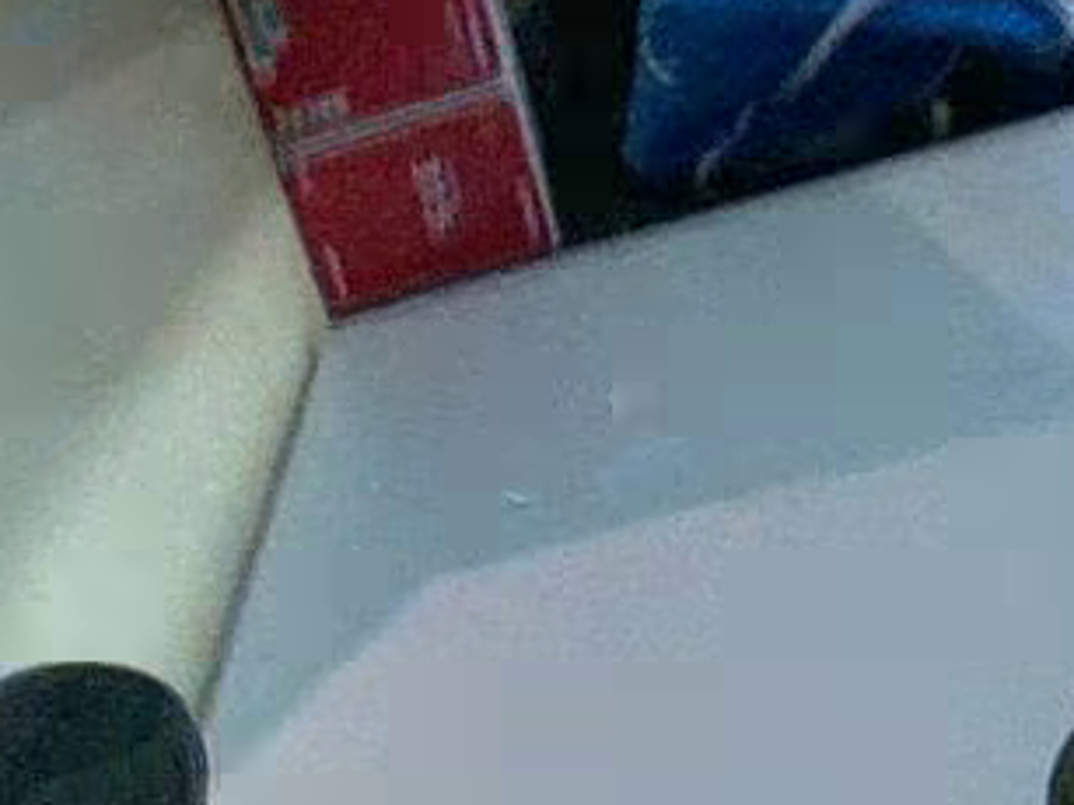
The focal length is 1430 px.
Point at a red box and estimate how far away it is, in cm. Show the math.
Position in the image: (435, 194)
Endpoints: (304, 234), (538, 164)
Apparent size = sqrt((538 - 304)^2 + (234 - 164)^2) = 244 px
Physical size: about 13.1 cm
Depth = focal length * physical size / apparent size = 1430 * 13.1 / 244 = 76.8 cm
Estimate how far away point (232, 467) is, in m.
0.535
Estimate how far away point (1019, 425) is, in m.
0.419
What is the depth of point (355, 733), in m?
0.375
